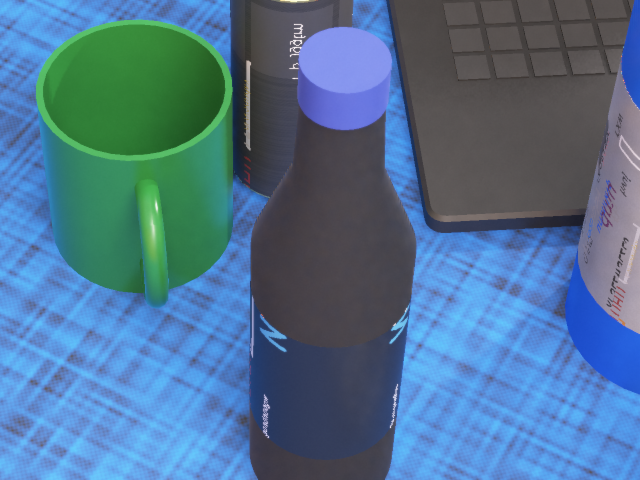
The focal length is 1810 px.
Determine whether the mug at (138, 113) or the bottle at (331, 278) is closer to the camera.
[A] the bottle [B] the mug
=> A
which is nearer, the point at (488, 150) or the point at (256, 451)
[A] the point at (256, 451) [B] the point at (488, 150)
=> A
Who is nearer to the camera, the point at (116, 289) or the point at (392, 214)?
[A] the point at (116, 289) [B] the point at (392, 214)
=> B
What depth would a depth sensor at the camera report for the point at (393, 426)?
[A] 726 millimetres [B] 1373 millimetres
=> A
Estimate the camera's range to the point at (528, 377).
[A] 1554 millimetres [B] 786 millimetres [C] 1105 millimetres
=> B
What's the depth to the point at (460, 214)?
[A] 1730 millimetres [B] 396 millimetres [C] 3614 millimetres [D] 828 millimetres
=> D
